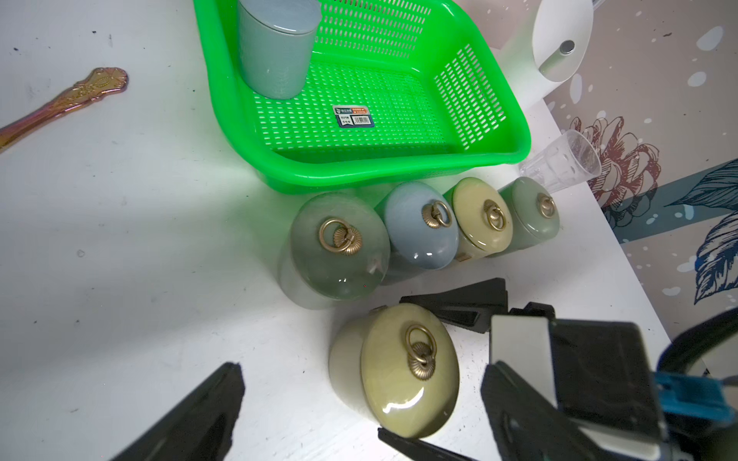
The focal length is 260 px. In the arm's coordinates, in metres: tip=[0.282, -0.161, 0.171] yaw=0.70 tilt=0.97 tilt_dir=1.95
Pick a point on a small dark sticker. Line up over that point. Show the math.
Small dark sticker: at (353, 115)
Going straight down, the gripper lands at: (289, 361)
Error right in the image ≈ 0.051 m
Error up in the image ≈ 0.280 m
Image right, in the arm's axes = (cos(yaw), sin(yaw)) = (cos(0.70), sin(0.70)) = (0.765, 0.644)
Image up, in the arm's axes = (-sin(yaw), cos(yaw)) = (-0.644, 0.765)
Move = error right · image right + error up · image up = 0.051 · (0.765, 0.644) + 0.280 · (-0.644, 0.765) = (-0.141, 0.247) m
New position = tip + move = (0.282, -0.161) + (-0.141, 0.247) = (0.141, 0.086) m
Distance to move = √((-0.141)² + 0.247²) = 0.284 m
Lined up before the move (within 0.02 m)? 0.284 ≥ 0.02, so no
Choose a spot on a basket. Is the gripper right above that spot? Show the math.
Basket: at (379, 169)
Going straight down, the gripper lands at: (289, 361)
Error right in the image ≈ 0.040 m
Error up in the image ≈ 0.134 m
Image right, in the arm's axes = (cos(yaw), sin(yaw)) = (cos(0.70), sin(0.70)) = (0.765, 0.644)
Image up, in the arm's axes = (-sin(yaw), cos(yaw)) = (-0.644, 0.765)
Move = error right · image right + error up · image up = 0.040 · (0.765, 0.644) + 0.134 · (-0.644, 0.765) = (-0.056, 0.128) m
New position = tip + move = (0.282, -0.161) + (-0.056, 0.128) = (0.226, -0.033) m
Distance to move = √((-0.056)² + 0.128²) = 0.140 m
Lined up (within 0.02 m)? 0.140 ≥ 0.02, so no
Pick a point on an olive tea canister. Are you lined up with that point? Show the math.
Olive tea canister: at (403, 375)
Going straight down, the gripper lands at: (289, 361)
Error right in the image ≈ 0.057 m
Error up in the image ≈ -0.006 m
Image right, in the arm's axes = (cos(yaw), sin(yaw)) = (cos(0.70), sin(0.70)) = (0.765, 0.644)
Image up, in the arm's axes = (-sin(yaw), cos(yaw)) = (-0.644, 0.765)
Move = error right · image right + error up · image up = 0.057 · (0.765, 0.644) + (-0.006) · (-0.644, 0.765) = (0.047, 0.032) m
New position = tip + move = (0.282, -0.161) + (0.047, 0.032) = (0.329, -0.129) m
Distance to move = √(0.047² + 0.032²) = 0.057 m
Lined up (within 0.02 m)? 0.057 ≥ 0.02, so no
